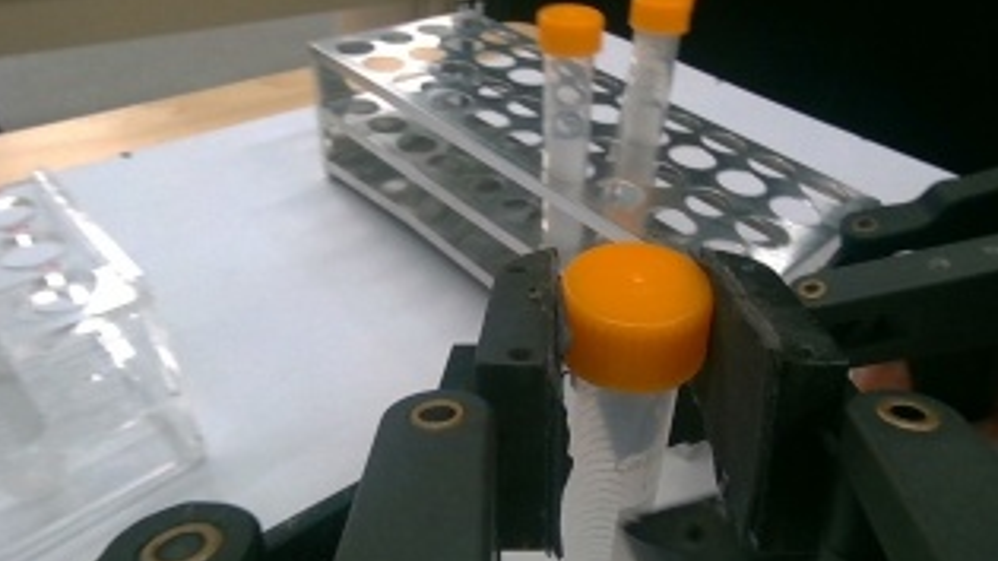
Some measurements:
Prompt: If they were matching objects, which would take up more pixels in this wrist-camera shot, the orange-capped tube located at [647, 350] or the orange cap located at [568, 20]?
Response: the orange-capped tube

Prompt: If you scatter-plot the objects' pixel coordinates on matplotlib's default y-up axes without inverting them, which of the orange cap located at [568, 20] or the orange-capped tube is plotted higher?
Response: the orange-capped tube

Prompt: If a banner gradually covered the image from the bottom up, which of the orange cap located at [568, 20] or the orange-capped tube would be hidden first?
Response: the orange-capped tube

